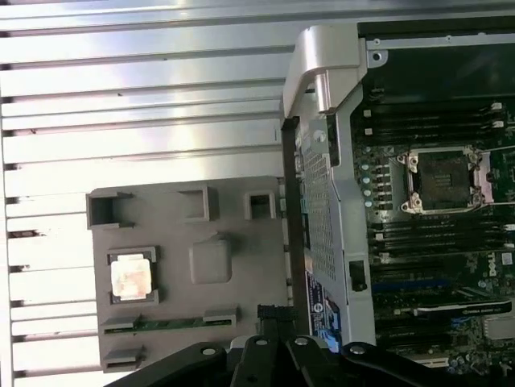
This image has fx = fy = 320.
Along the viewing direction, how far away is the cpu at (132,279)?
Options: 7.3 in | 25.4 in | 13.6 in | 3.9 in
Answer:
13.6 in
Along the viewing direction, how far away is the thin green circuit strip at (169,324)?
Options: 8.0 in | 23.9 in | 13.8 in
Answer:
13.8 in
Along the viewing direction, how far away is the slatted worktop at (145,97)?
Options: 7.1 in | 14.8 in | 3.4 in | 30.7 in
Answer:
14.8 in
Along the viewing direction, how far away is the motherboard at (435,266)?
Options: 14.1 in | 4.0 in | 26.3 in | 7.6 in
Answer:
14.1 in
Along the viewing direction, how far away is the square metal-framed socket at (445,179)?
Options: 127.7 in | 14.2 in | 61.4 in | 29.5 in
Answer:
14.2 in
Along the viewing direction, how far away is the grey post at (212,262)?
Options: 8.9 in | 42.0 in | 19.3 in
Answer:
8.9 in
